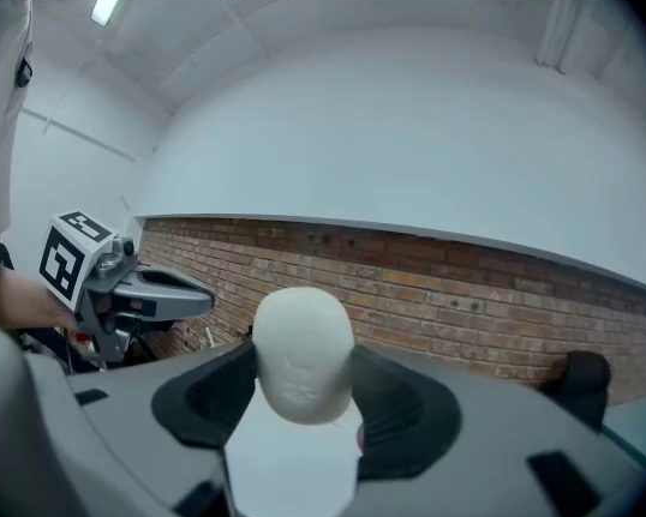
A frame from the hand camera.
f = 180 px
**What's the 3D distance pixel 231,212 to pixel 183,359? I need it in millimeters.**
approx 937 mm

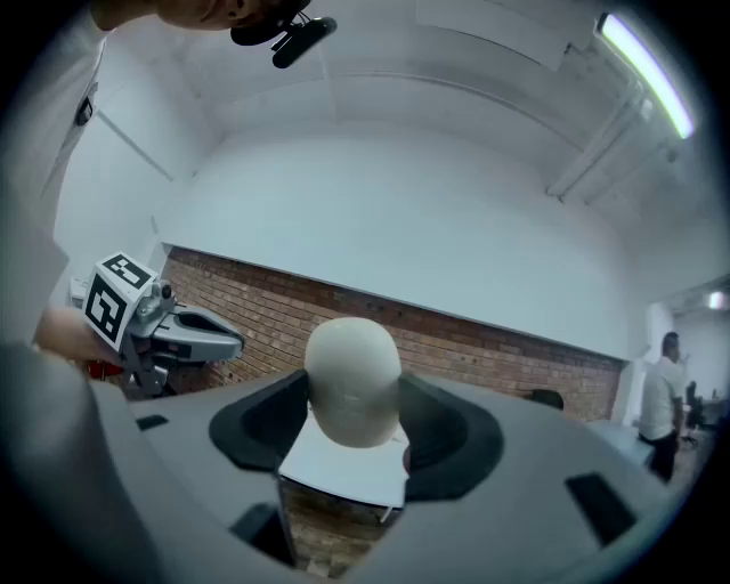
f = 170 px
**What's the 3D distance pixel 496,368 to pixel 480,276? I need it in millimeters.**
approx 606 mm

